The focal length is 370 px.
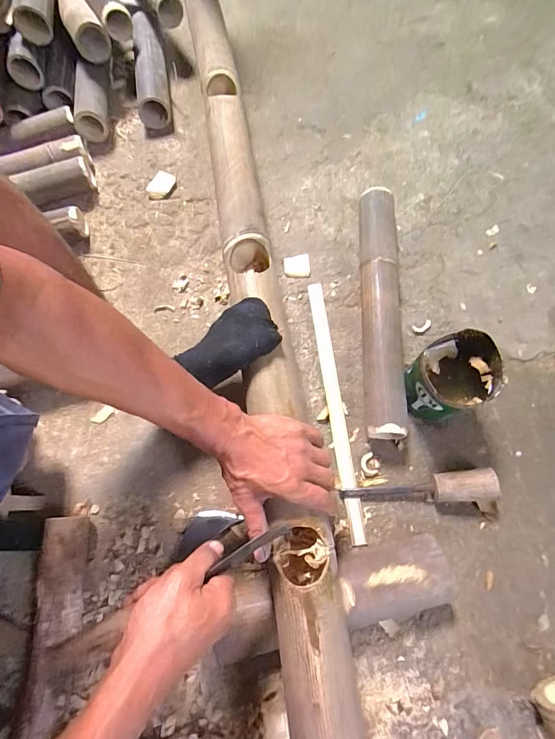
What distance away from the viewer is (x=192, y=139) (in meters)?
0.78

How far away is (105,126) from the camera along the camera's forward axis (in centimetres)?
76.7

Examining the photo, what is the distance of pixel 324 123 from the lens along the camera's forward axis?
77.6 cm

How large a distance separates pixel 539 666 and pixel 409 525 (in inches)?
8.06

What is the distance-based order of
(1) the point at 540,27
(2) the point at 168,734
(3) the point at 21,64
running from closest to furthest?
(2) the point at 168,734, (3) the point at 21,64, (1) the point at 540,27

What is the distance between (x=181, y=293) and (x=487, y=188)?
59.8cm

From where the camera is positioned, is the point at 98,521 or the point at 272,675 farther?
the point at 98,521

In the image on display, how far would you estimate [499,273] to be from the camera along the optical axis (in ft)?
2.05

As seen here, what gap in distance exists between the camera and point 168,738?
433mm

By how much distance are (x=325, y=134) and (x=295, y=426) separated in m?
0.65

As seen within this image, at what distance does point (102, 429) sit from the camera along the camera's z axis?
1.885 feet

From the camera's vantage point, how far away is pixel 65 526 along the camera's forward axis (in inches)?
18.86

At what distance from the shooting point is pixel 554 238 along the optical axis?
2.112 ft

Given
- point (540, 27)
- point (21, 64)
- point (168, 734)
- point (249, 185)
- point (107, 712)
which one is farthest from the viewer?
point (540, 27)

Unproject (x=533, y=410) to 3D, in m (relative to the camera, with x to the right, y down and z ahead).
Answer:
(0.377, 0.061, 0.549)

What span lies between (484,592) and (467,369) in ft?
0.94

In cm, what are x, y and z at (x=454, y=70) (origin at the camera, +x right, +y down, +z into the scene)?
(38.4, -65.0, 80.9)

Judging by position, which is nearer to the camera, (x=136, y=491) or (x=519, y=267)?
(x=136, y=491)

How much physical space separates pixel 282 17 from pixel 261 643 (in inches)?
48.60

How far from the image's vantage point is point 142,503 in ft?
1.75

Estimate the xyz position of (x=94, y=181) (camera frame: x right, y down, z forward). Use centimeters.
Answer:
(-36.1, -37.2, 73.6)

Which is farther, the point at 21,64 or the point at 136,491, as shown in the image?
the point at 21,64

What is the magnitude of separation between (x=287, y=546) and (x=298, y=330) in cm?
33.2
